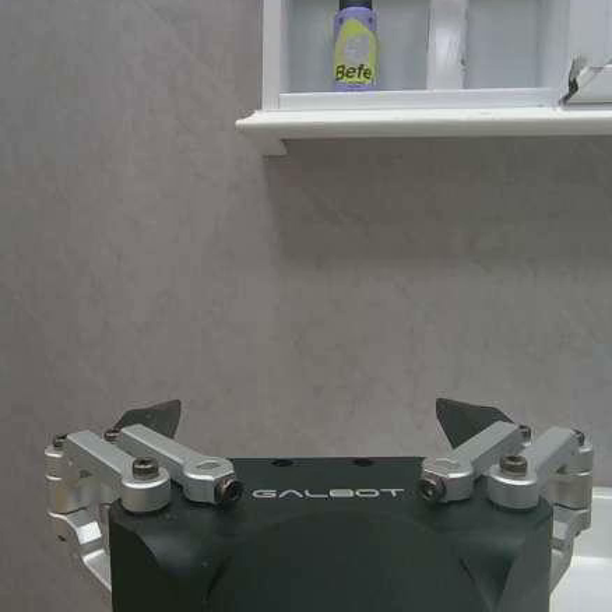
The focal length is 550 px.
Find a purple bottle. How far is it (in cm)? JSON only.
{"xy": [355, 60], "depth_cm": 54.6}
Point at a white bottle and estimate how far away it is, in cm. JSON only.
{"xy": [449, 11], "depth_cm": 53.5}
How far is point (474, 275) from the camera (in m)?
0.606
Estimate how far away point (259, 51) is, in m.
0.632
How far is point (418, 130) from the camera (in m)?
0.505
